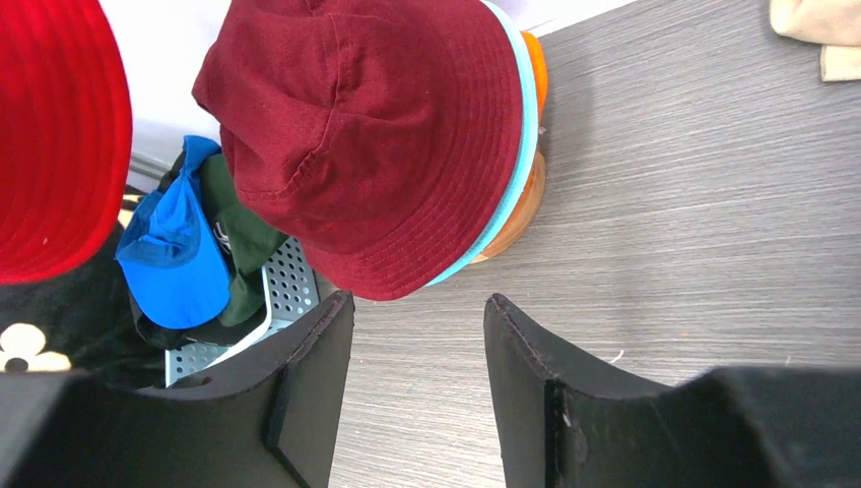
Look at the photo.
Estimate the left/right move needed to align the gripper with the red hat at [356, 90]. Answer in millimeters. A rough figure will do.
left: 33 millimetres
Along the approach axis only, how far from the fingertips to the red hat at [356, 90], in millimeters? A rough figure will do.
134 millimetres
